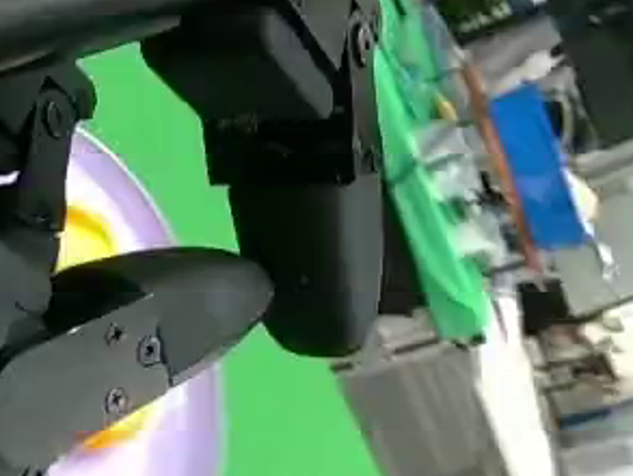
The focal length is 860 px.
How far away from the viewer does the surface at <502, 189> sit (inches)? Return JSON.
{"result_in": 44.4}

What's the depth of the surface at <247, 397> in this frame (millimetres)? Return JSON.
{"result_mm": 532}

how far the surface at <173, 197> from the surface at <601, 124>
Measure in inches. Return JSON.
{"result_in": 70.8}

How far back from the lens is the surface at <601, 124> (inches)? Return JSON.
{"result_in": 83.7}

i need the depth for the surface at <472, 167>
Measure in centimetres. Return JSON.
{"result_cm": 110.3}

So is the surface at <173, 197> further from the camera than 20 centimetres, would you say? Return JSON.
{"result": true}

